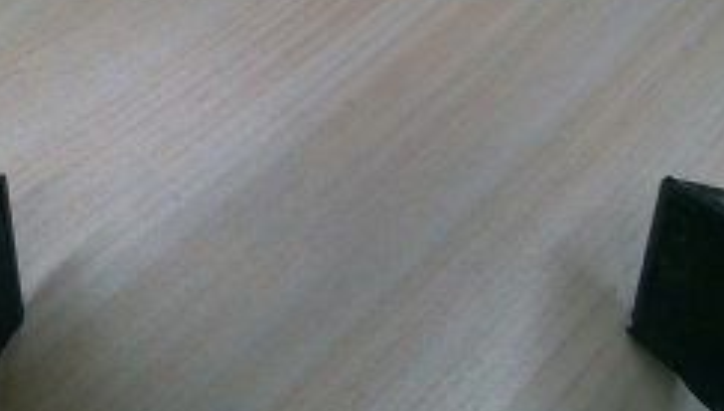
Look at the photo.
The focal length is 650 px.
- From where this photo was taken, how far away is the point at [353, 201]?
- The point at [353, 201] sits about 10.8 centimetres away.
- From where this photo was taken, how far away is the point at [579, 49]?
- The point at [579, 49] sits about 12.6 centimetres away.
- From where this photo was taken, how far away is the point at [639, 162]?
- The point at [639, 162] sits about 11.8 centimetres away.
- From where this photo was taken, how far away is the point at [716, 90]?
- The point at [716, 90] sits about 12.5 centimetres away.
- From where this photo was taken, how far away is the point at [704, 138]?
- The point at [704, 138] sits about 12.1 centimetres away.
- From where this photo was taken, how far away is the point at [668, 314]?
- The point at [668, 314] sits about 8.8 centimetres away.
